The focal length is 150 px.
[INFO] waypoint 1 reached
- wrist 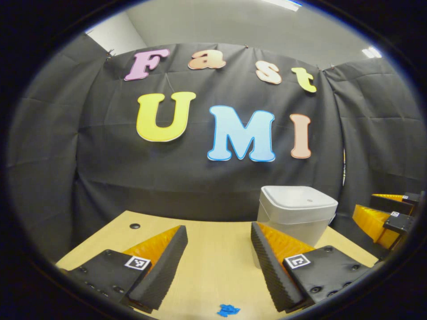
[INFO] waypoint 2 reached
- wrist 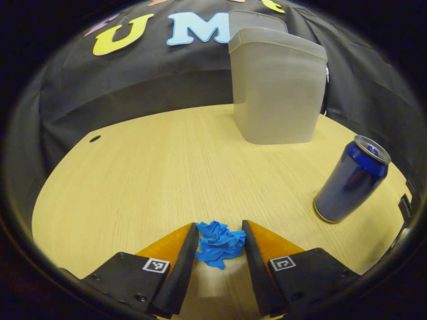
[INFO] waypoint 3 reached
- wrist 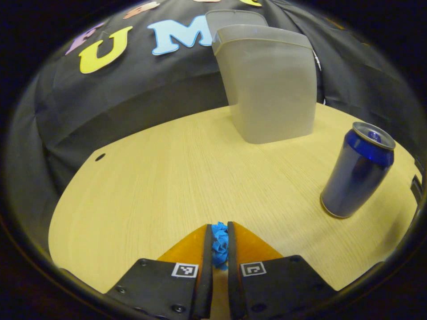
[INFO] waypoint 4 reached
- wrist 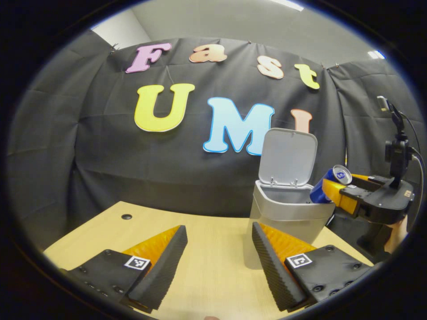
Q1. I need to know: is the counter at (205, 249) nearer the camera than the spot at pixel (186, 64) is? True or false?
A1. True

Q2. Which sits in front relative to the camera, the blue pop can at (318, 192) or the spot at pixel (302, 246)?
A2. The spot at pixel (302, 246) is closer.

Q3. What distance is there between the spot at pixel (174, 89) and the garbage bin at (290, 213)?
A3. 81.2 cm

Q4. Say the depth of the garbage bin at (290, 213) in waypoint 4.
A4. I'd estimate 27.0 cm.

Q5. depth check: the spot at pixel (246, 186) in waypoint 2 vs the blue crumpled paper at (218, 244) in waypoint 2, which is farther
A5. I think the spot at pixel (246, 186) in waypoint 2.

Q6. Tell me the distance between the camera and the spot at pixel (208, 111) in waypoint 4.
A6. It's about 69.6 cm away.

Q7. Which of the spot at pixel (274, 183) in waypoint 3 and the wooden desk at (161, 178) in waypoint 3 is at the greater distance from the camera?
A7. The wooden desk at (161, 178) in waypoint 3 is more distant.

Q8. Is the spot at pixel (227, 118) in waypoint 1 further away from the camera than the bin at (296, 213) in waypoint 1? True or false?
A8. True

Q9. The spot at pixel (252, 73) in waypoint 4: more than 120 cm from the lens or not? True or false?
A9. False

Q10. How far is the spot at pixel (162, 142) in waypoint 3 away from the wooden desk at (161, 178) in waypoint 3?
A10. Around 19.6 cm.

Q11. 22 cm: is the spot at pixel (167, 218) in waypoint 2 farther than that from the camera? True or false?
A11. False

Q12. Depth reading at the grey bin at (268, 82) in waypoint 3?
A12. The depth is 20.8 cm.

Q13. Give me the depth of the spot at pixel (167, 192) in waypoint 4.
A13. About 71.0 cm.

